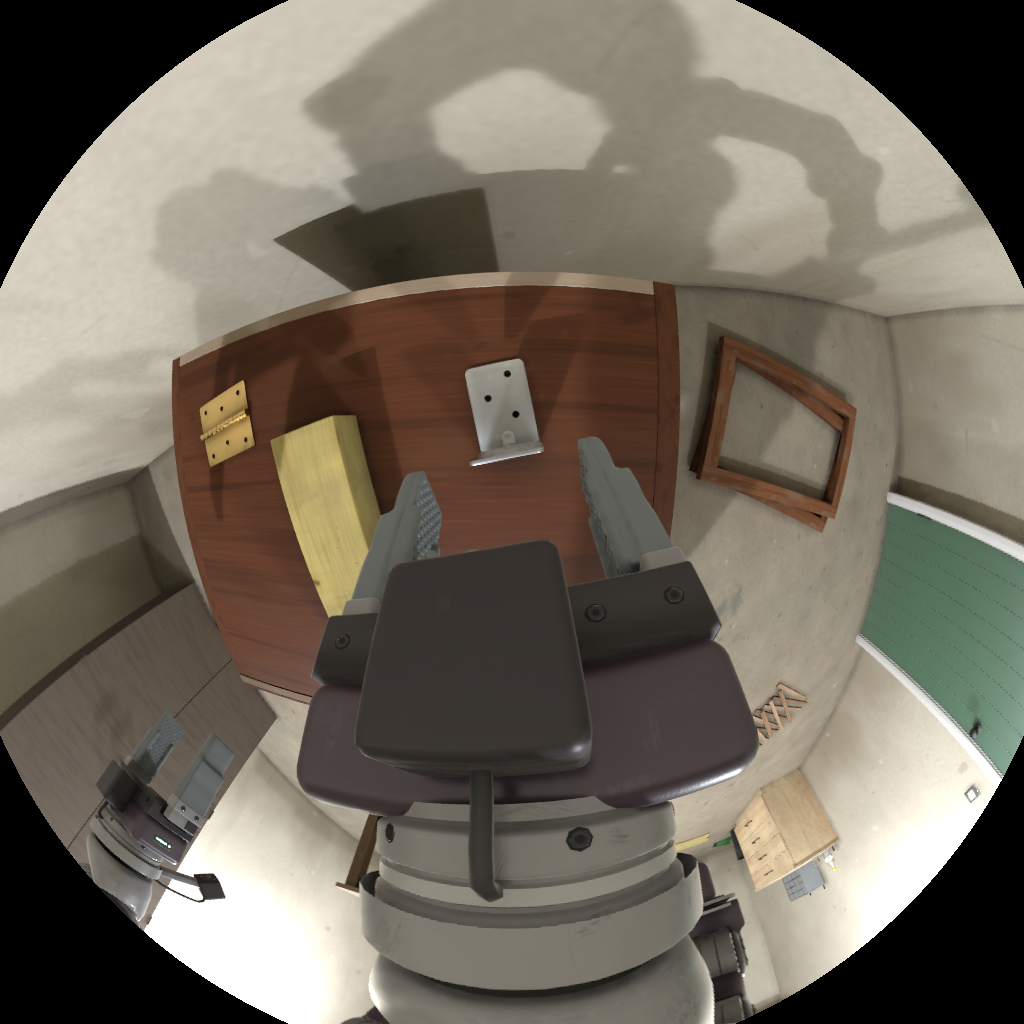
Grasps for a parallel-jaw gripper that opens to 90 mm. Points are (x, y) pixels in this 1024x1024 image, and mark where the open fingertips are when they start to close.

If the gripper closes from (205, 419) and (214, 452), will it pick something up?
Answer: Yes

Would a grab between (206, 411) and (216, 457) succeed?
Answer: Yes

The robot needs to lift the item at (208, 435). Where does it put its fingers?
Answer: [[211, 406], [219, 455]]

